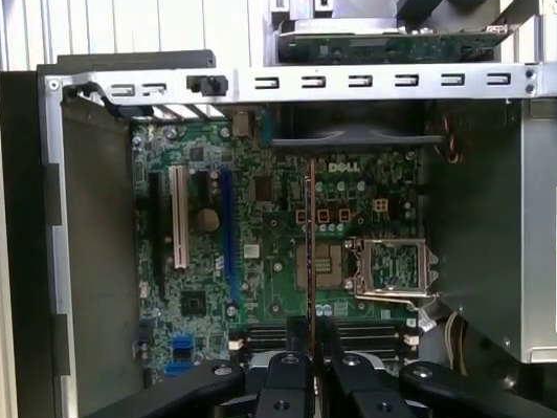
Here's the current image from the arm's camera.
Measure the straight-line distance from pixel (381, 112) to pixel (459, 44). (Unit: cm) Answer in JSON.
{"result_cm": 13}
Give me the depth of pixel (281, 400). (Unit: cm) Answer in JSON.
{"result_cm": 9}
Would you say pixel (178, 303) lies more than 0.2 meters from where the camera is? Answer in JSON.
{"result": true}
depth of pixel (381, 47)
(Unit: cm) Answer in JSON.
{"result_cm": 30}
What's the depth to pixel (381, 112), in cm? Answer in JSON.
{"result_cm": 21}
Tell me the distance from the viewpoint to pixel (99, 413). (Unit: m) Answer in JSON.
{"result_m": 0.09}
